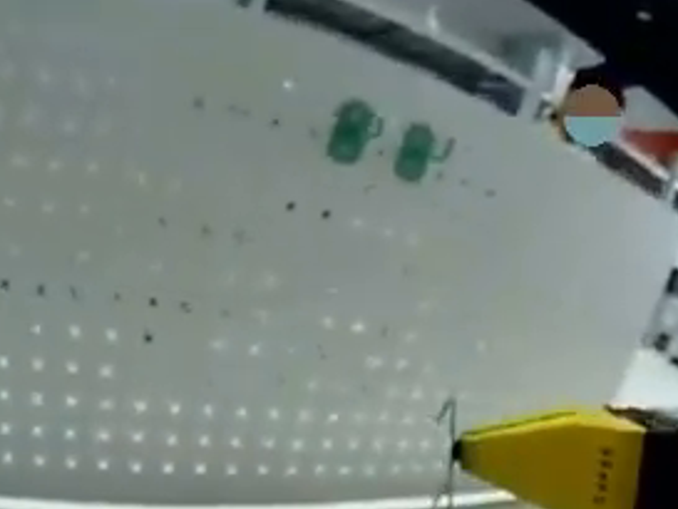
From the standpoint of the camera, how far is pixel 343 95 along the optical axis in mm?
346

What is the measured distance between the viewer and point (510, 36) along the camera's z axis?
3.139m

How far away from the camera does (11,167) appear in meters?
0.278

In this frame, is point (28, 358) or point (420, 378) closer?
point (28, 358)

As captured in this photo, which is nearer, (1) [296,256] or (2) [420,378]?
(1) [296,256]

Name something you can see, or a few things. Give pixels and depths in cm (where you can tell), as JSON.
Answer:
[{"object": "thin wire hook", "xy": [450, 470]}, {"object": "white pegboard mounting plate", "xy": [170, 281], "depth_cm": 33.7}]

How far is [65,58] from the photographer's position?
0.275 meters

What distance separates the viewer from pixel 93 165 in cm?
29.9

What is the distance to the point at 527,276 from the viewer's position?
0.449m

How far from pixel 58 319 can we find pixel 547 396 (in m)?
0.461

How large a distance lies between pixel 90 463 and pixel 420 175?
12.72 inches

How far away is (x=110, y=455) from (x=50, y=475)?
0.175 ft

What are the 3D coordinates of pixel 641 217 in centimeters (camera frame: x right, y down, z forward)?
(31.1, -5.2, 48.9)

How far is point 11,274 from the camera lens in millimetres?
294

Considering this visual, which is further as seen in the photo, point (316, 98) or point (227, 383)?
point (227, 383)

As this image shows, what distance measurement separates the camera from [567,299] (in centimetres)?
47.6

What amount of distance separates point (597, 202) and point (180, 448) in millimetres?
422

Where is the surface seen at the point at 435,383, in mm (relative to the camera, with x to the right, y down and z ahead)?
(83, 111, 441)
